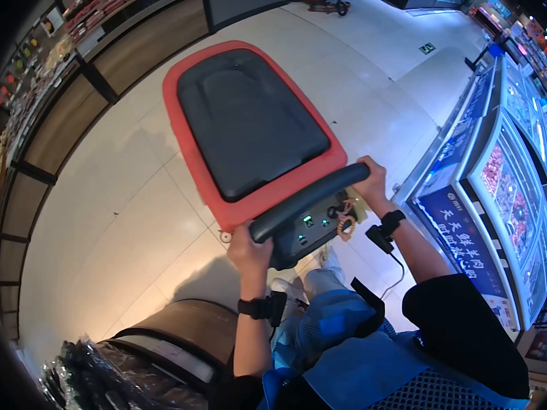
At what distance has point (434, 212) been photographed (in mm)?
1104

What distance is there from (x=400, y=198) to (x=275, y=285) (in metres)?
0.99

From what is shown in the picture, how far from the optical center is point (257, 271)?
1.144ft

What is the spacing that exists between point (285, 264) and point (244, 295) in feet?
0.57

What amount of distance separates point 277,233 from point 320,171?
0.19 meters

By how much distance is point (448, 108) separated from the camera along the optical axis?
1.52 meters

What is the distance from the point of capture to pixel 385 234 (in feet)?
1.23

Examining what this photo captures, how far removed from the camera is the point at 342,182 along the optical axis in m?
0.37

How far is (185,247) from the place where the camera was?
132.8 cm

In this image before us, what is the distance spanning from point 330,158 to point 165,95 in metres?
0.62

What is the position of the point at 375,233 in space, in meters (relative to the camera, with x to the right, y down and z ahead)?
(0.210, 0.061, 0.398)

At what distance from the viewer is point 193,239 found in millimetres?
1345

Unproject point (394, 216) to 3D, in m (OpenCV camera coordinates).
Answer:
(0.226, 0.024, 0.348)

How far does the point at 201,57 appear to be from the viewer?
55.9 centimetres

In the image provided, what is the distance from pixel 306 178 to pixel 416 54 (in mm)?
2713

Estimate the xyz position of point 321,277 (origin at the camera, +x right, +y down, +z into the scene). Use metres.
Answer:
(0.180, 0.283, 0.763)

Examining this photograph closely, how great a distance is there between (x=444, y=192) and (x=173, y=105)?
1.38 metres

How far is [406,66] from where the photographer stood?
1584 millimetres
